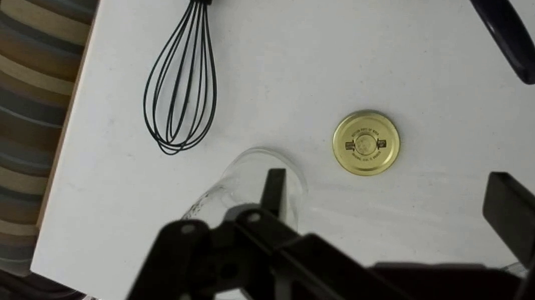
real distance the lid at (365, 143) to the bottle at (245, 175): 123 mm.
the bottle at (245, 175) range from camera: 361 mm.
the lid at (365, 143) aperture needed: 66 mm.
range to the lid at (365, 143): 366 mm.
